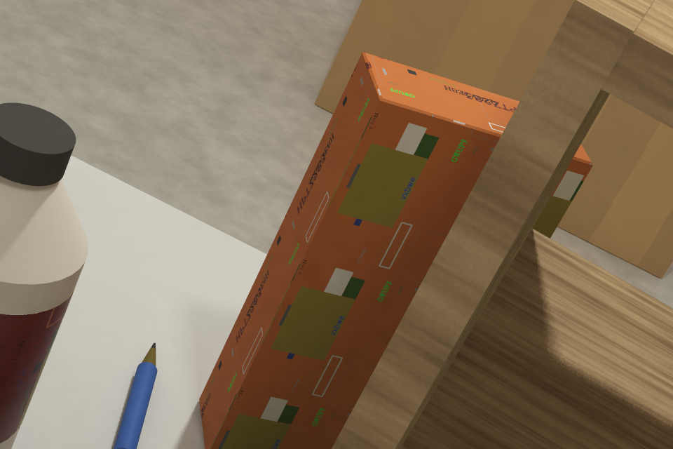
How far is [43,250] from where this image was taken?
473 millimetres

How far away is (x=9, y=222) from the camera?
1.529 feet

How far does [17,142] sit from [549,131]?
0.825 feet

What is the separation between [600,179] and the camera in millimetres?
2607

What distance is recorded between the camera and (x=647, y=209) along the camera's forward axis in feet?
8.565

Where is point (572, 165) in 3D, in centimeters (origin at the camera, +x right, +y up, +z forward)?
(8.8, 2.2, 52.6)

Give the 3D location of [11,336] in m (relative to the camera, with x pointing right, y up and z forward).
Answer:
(-0.110, -0.038, 0.481)

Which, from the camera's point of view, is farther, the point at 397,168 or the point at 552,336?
the point at 397,168

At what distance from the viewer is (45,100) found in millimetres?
2279

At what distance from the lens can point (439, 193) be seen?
20.59 inches

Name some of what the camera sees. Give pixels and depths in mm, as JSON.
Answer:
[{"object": "box", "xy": [356, 253], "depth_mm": 532}]

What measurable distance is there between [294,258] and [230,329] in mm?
133

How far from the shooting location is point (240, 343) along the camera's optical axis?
57.4 cm

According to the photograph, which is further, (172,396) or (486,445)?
(172,396)

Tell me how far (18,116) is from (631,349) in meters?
0.218

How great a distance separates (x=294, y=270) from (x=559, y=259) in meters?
0.102

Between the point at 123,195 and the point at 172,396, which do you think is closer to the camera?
the point at 172,396

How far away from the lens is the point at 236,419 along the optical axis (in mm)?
570
